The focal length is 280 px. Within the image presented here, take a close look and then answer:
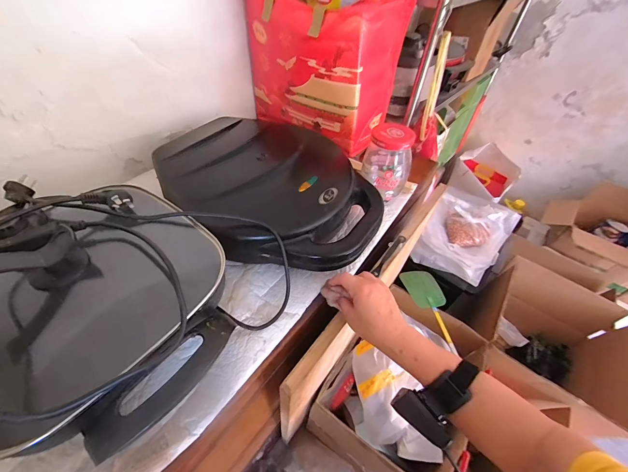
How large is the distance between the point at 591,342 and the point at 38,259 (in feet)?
5.007

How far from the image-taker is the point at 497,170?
61.82 inches

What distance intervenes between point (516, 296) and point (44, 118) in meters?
1.489

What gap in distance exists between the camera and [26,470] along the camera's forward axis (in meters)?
0.327

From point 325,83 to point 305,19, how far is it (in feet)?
0.414

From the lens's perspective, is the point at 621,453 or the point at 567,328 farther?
the point at 621,453

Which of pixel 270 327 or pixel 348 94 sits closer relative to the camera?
pixel 270 327

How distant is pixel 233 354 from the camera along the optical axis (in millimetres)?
410

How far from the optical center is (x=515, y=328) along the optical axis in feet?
3.868

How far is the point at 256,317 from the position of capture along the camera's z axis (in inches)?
18.04

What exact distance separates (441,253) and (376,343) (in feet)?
2.434

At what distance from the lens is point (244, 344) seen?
16.57 inches

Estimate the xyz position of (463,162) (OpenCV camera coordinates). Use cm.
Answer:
(80.2, -39.4, 153.2)

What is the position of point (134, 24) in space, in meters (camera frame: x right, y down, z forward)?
(-0.345, -0.406, 0.547)

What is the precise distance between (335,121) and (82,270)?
599 millimetres

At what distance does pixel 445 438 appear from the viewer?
33.8 cm

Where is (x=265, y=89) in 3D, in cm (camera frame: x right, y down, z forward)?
(-13.3, -40.6, 78.9)

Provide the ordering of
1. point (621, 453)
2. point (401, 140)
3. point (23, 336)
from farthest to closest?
point (621, 453)
point (401, 140)
point (23, 336)

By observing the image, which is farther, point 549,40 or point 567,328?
point 549,40

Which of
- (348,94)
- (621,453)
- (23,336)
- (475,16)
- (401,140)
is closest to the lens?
(23,336)

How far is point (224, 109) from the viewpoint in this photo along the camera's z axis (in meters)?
0.818

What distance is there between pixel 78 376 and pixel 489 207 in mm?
1305

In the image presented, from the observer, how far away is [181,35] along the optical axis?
24.66 inches
